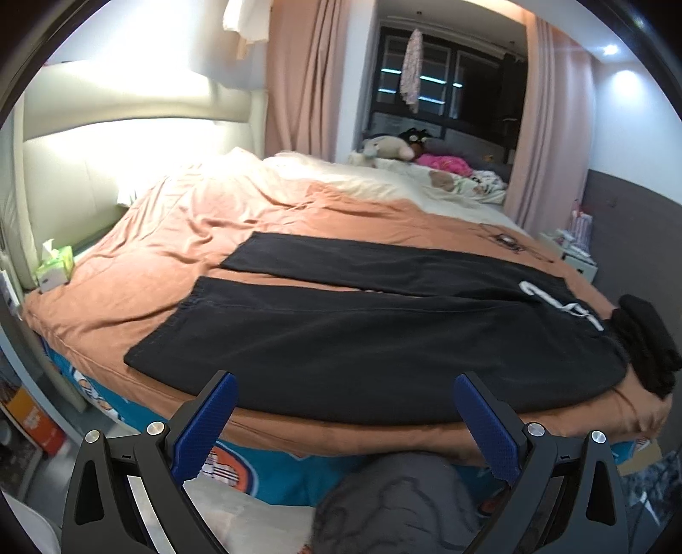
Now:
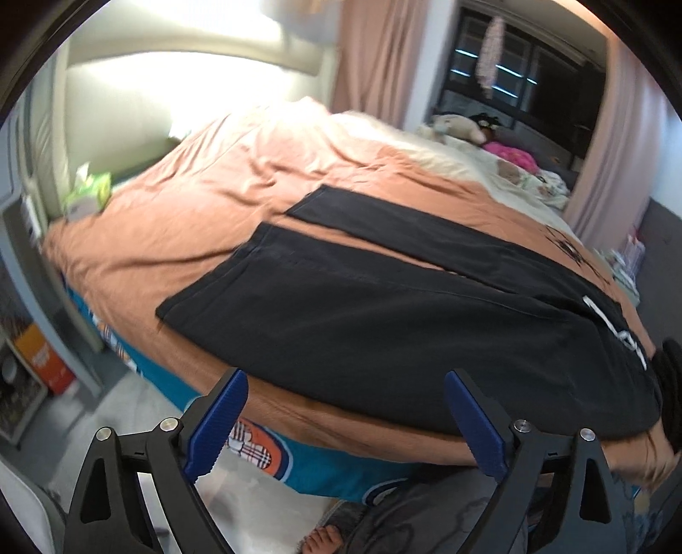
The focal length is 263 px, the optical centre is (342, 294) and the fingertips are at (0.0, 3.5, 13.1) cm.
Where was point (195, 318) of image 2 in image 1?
[153, 360]
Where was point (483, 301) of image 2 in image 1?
[392, 309]
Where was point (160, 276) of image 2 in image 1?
[124, 332]
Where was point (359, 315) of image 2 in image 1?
[275, 340]
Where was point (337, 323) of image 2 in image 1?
[257, 349]
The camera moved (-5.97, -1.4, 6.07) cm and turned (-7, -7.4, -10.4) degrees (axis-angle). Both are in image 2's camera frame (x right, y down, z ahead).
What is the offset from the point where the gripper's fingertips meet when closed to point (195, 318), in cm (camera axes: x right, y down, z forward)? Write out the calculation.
Match in image 1: (153, 360)
Lens distortion: too large to triangulate
Depth by eye ≈ 20.6 cm
Right of the camera ≈ -13.1 cm
Down from the camera ≈ 2.1 cm
From the fingertips = (right, down, depth) - fingertips = (-13.1, 2.1, 20.6) - (0.0, 3.5, 13.1) = (-13.1, -1.4, 7.5) cm
Is that point where the fingertips would close? no
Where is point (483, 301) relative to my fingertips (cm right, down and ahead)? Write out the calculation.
Match in image 1: (392, 309)
Lens distortion: too large to triangulate
Depth by eye ≈ 30.2 cm
Right of the camera ≈ 18.0 cm
Down from the camera ≈ 0.9 cm
From the fingertips = (right, down, depth) - fingertips = (18.0, 0.9, 30.2) - (0.0, 3.5, 13.1) = (18.0, -2.6, 17.1) cm
Is that point where the fingertips would close? no
